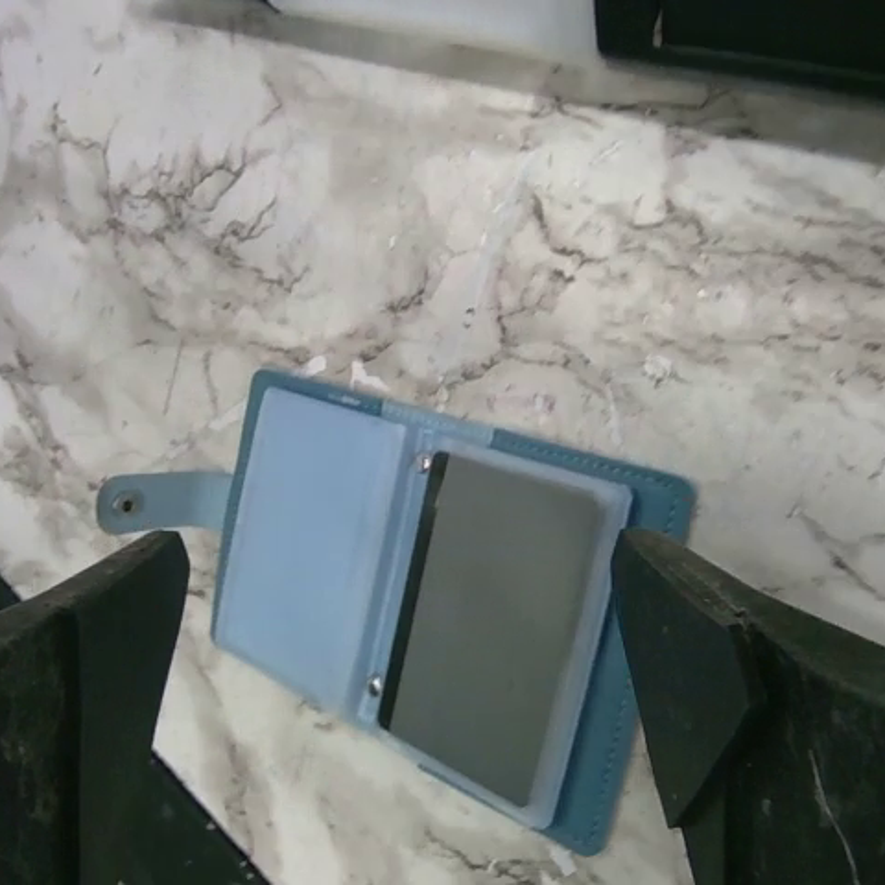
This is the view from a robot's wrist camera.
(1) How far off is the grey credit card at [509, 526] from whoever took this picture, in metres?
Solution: 0.22 metres.
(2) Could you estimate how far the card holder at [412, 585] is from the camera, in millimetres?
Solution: 236 millimetres.
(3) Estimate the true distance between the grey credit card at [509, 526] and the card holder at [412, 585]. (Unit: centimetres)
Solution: 4 centimetres.
